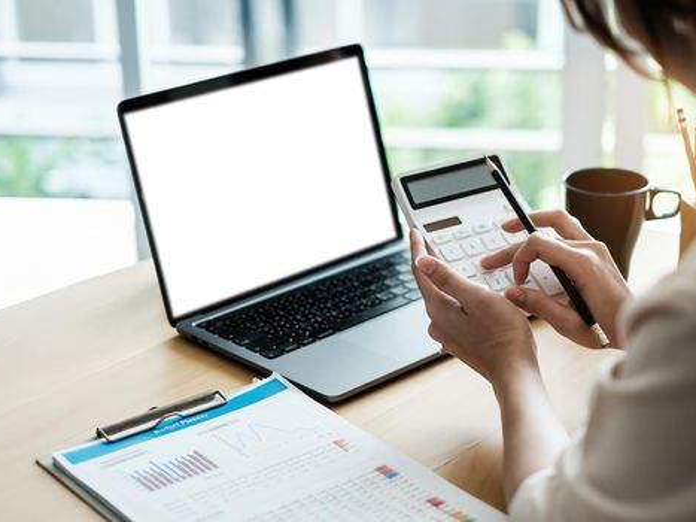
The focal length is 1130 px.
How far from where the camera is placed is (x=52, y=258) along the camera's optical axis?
3.01 meters

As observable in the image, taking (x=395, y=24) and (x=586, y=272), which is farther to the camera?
(x=395, y=24)

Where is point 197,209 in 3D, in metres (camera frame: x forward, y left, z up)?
(1.22, 0.16, 0.06)

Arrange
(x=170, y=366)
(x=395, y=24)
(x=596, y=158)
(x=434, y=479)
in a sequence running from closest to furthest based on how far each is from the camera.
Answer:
(x=434, y=479), (x=170, y=366), (x=596, y=158), (x=395, y=24)

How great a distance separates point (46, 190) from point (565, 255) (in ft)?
7.89

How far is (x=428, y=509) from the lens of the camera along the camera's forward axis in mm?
853

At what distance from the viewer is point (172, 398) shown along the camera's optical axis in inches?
42.0

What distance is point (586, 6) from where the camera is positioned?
0.67 metres

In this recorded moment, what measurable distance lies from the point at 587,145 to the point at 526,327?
1.34 m

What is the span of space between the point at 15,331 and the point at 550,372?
0.57m

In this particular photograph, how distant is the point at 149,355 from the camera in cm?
117

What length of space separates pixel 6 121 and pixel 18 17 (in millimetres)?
298

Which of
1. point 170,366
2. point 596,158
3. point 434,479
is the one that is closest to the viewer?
point 434,479

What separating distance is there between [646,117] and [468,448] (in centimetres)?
134

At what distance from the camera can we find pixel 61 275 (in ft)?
9.81

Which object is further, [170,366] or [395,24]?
[395,24]

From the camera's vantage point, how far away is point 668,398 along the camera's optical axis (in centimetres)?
58

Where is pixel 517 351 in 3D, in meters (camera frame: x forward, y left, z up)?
(0.94, -0.14, -0.08)

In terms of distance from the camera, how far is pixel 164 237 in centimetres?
119

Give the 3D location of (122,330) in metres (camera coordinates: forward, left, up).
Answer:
(1.23, 0.24, -0.08)

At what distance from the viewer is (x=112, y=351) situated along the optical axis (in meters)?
1.18

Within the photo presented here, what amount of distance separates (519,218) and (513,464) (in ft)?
1.10

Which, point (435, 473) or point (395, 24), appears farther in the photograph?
point (395, 24)
